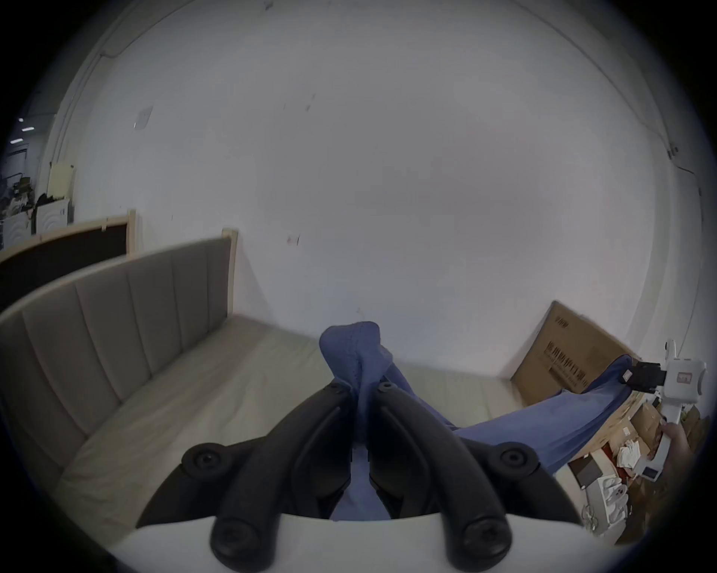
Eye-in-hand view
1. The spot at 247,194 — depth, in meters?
0.744 m
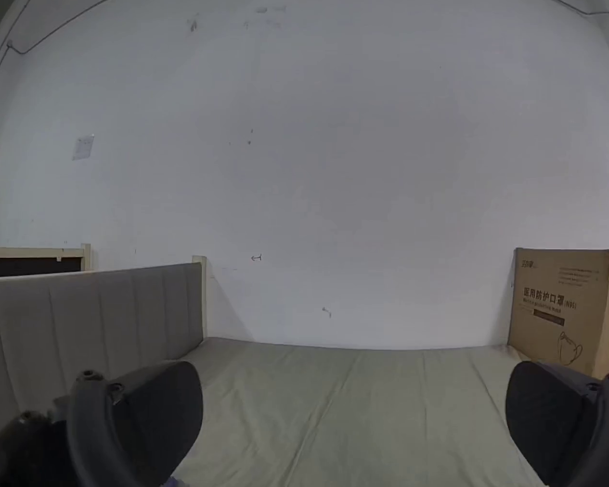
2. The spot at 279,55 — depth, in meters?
1.260 m
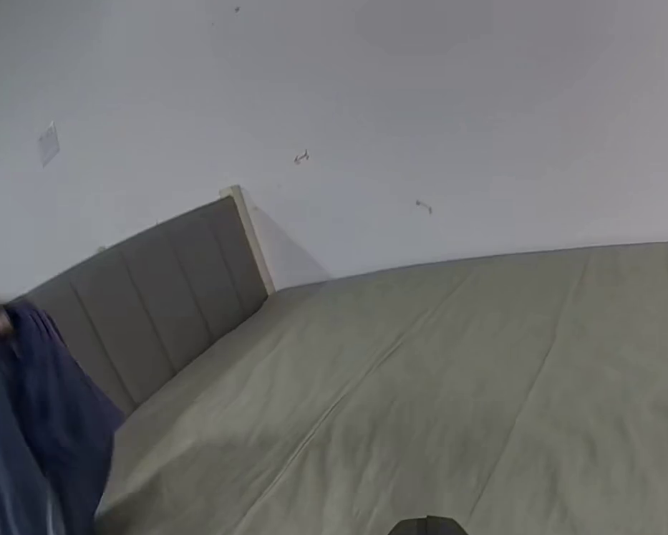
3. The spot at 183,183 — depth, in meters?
1.479 m
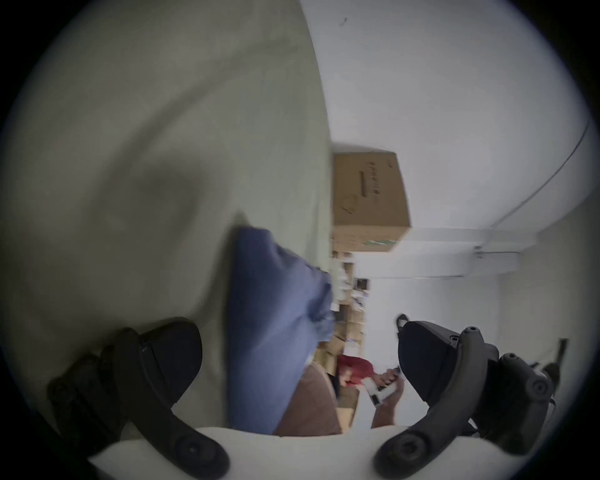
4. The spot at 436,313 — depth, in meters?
2.984 m
